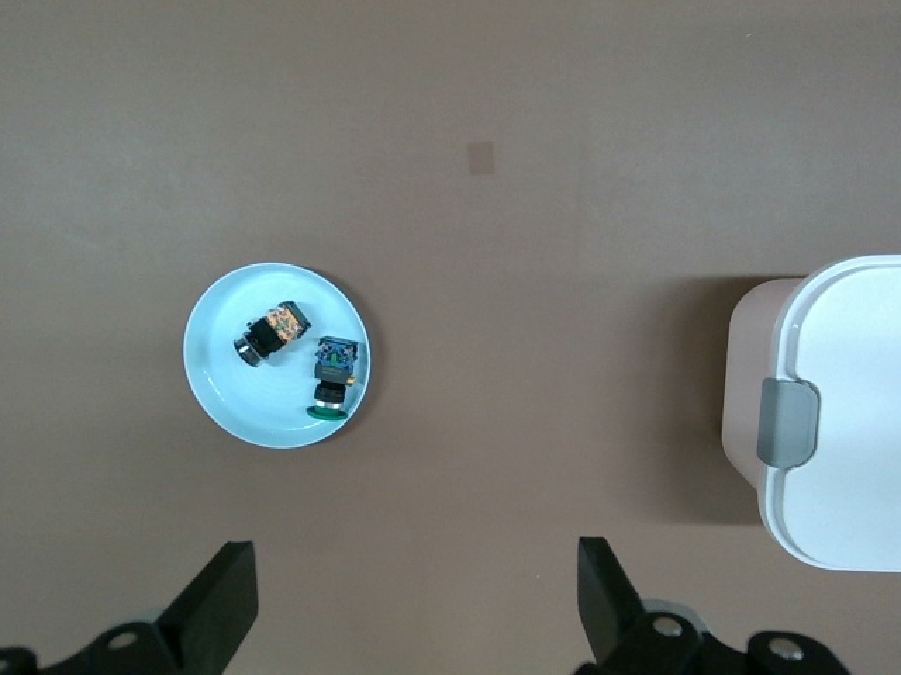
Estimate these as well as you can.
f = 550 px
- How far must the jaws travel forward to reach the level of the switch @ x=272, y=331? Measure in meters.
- 0.358 m.
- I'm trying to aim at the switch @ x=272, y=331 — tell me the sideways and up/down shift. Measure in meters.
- Left by 0.164 m / up by 0.043 m.
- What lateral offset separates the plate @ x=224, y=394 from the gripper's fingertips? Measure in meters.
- Left by 0.224 m.
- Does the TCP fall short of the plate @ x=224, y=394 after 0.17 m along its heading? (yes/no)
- Yes.
